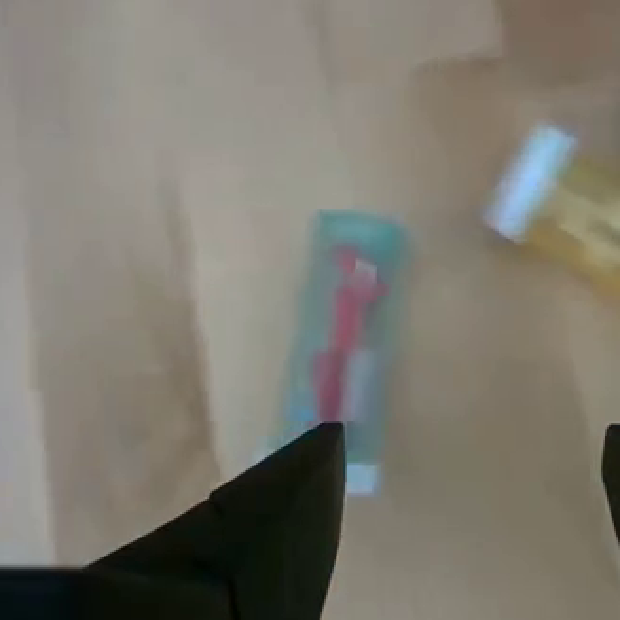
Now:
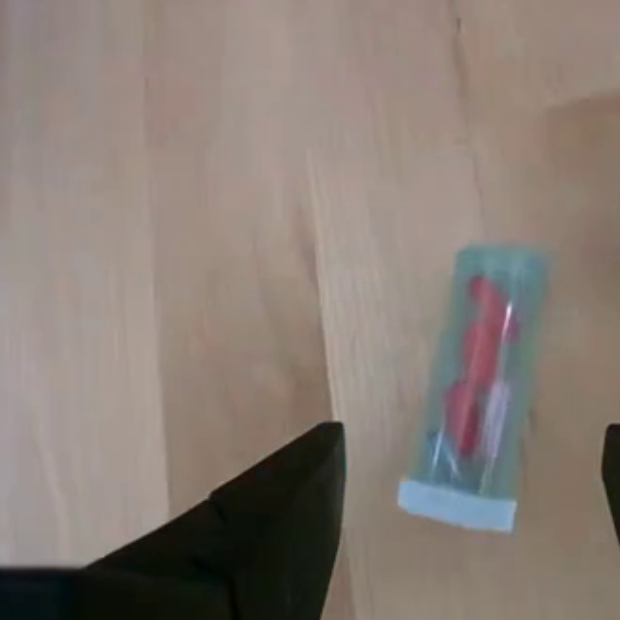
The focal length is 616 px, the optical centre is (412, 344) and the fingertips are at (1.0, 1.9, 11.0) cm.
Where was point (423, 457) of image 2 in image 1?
[290, 426]
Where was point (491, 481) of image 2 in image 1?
[358, 445]
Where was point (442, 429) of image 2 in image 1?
[309, 398]
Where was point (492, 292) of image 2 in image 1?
[355, 261]
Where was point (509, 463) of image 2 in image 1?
[374, 427]
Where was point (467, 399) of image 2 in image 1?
[332, 367]
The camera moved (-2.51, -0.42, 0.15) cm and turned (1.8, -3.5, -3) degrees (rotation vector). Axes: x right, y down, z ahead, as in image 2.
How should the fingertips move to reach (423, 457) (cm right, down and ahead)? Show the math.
Match in image 1: (290, 426)
Lens distortion: small
Without the rotation = (290, 426) rotated by (-1.8, 3.5, 3) degrees = (324, 439)
Shift in x = 324 - 423 = -99 px
Pixels from centre = 324 - 412 = -88 px
Depth = (focal length * move right - pixels from centre * move ahead) / shift = (616 * (-2.51) - (-88) * 0.15) / (-99) = (-1546.16 - (-13.2)) / (-99) = -1532.96 / (-99) = 15.5 cm
Right of the camera = (x - centre x) * depth / focal length = (423 - 412) * 15.5 / 616 = 0.3 cm
Down from the camera = (y - centre y) * depth / focal length = (457 - 344) * 15.5 / 616 = 2.8 cm
Offset = (right, down, depth) - fingertips = (0.3, 2.8, 15.5) - (1.0, 1.9, 11.0) = (-0.7, 0.9, 4.5) cm
Between the fingers? no
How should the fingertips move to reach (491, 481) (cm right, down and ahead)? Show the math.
Match in image 1: (358, 445)
Lens distortion: small
Without the rotation = (358, 445) rotated by (-1.8, 3.5, 3) degrees = (390, 463)
Shift in x = 390 - 491 = -101 px
Pixels from centre = 390 - 412 = -22 px
Depth = (focal length * move right - pixels from centre * move ahead) / shift = (616 * (-2.51) - (-22) * 0.15) / (-101) = (-1546.16 - (-3.3)) / (-101) = -1542.86 / (-101) = 15.3 cm
Right of the camera = (x - centre x) * depth / focal length = (491 - 412) * 15.3 / 616 = 2.0 cm
Down from the camera = (y - centre y) * depth / focal length = (481 - 344) * 15.3 / 616 = 3.4 cm
Offset = (right, down, depth) - fingertips = (2.0, 3.4, 15.3) - (1.0, 1.9, 11.0) = (1.0, 1.5, 4.3) cm
Between the fingers? no
